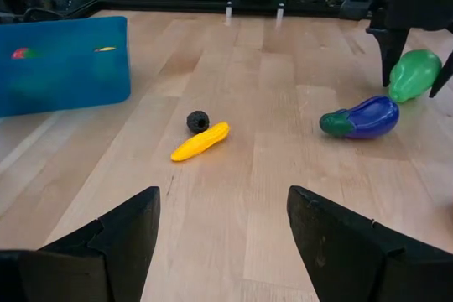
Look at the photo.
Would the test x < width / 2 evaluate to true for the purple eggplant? No.
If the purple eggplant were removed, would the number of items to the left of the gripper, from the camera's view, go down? No.
